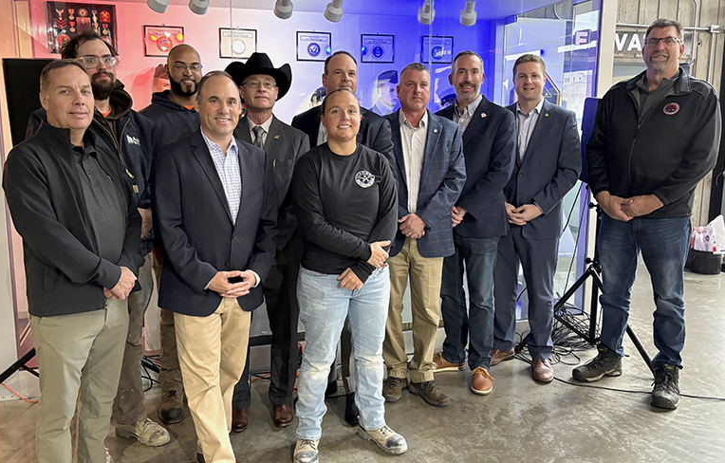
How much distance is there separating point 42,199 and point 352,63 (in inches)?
70.8

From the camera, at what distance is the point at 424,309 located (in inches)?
130

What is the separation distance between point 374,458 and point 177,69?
2.27 m

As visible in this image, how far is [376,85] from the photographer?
4.05 metres

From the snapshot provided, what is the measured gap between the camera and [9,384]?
3428 millimetres

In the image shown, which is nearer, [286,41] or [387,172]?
[387,172]

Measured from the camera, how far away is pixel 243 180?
248cm

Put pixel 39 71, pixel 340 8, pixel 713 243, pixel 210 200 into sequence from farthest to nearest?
pixel 713 243 → pixel 340 8 → pixel 39 71 → pixel 210 200

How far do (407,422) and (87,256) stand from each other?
75.7 inches

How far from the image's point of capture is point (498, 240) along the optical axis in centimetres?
360

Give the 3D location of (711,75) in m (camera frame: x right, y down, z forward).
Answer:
(4.29, -1.92, 6.90)

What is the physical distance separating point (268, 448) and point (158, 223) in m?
1.34

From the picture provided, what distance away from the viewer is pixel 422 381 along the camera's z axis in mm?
3386

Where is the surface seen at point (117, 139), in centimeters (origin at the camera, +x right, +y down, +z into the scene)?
(-110, -41, 251)

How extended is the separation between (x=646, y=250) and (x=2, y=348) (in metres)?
4.01

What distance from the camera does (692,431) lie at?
306 cm

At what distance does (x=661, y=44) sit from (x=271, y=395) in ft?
9.93

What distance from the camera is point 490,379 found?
3.53 metres

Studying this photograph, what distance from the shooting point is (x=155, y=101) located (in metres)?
3.02

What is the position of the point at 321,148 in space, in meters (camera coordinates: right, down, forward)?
(-0.20, -0.40, 2.70)

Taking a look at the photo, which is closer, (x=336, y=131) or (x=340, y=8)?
(x=336, y=131)

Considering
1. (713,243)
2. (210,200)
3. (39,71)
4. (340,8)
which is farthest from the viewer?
(713,243)
